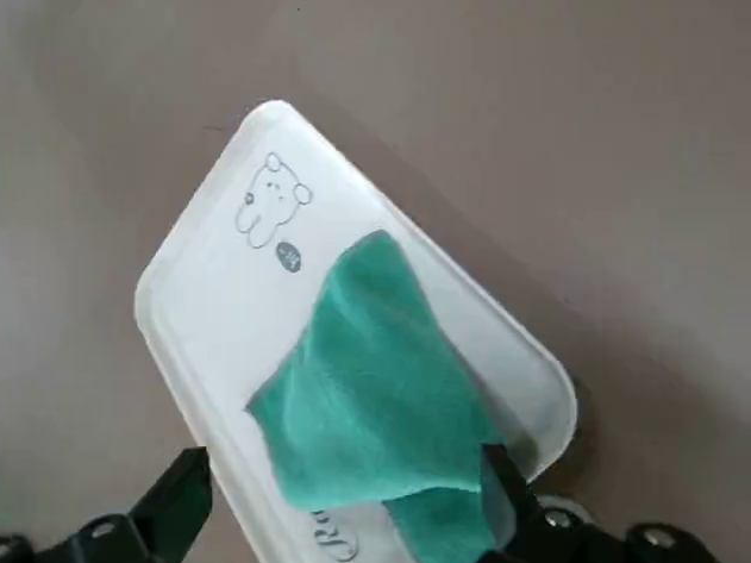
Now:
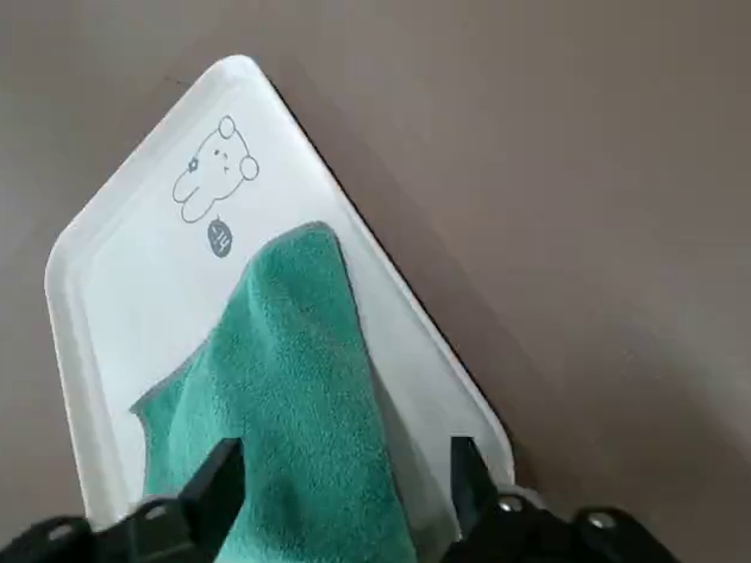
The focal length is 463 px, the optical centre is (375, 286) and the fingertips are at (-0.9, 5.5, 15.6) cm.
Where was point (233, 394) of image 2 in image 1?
[347, 375]
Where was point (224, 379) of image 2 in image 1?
[333, 366]
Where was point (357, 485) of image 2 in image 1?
[463, 420]
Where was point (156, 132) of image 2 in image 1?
[210, 176]
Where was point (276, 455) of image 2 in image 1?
[392, 413]
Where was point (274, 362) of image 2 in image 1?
[375, 345]
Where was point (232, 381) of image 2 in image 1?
[342, 366]
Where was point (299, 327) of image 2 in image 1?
[388, 316]
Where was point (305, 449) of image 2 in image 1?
[415, 404]
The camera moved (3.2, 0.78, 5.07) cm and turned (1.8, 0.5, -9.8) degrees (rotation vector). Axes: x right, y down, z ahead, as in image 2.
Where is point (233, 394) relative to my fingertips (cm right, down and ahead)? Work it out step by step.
Same point in image 1: (347, 375)
Lens distortion: small
With the camera's turn undone = (347, 375) rotated by (-1.8, -0.5, 9.8) degrees = (327, 384)
Shift in x = 327 − 233 = 94 px
Pixels from centre = 327 − 375 = -48 px
Depth = (focal length × move right − pixels from centre × move ahead) ÷ shift = (463 × 3.2 − (-48) × 5.07) ÷ 94 = (1481.6 − (-243.36)) ÷ 94 = 1724.96 ÷ 94 = 18.4 cm
Right of the camera = (x − centre x) × depth ÷ focal length = (233 − 375) × 18.4 ÷ 463 = -5.6 cm
Down from the camera = (y − centre y) × depth ÷ focal length = (394 − 286) × 18.4 ÷ 463 = 4.3 cm
Offset = (right, down, depth) − fingertips = (-5.6, 4.3, 18.4) − (-0.9, 5.5, 15.6) = (-4.7, -1.2, 2.8) cm
Between the fingers? no
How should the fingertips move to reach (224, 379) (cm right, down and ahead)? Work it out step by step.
Same point in image 1: (333, 366)
Lens distortion: small
With the camera's turn undone = (333, 366) rotated by (-1.8, -0.5, 9.8) degrees = (314, 372)
Shift in x = 314 − 224 = 90 px
Pixels from centre = 314 − 375 = -61 px
Depth = (focal length × move right − pixels from centre × move ahead) ÷ shift = (463 × 3.2 − (-61) × 5.07) ÷ 90 = (1481.6 − (-309.27)) ÷ 90 = 1790.87 ÷ 90 = 19.9 cm
Right of the camera = (x − centre x) × depth ÷ focal length = (224 − 375) × 19.9 ÷ 463 = -6.5 cm
Down from the camera = (y − centre y) × depth ÷ focal length = (379 − 286) × 19.9 ÷ 463 = 4.0 cm
Offset = (right, down, depth) − fingertips = (-6.5, 4.0, 19.9) − (-0.9, 5.5, 15.6) = (-5.6, -1.5, 4.3) cm
Between the fingers? no
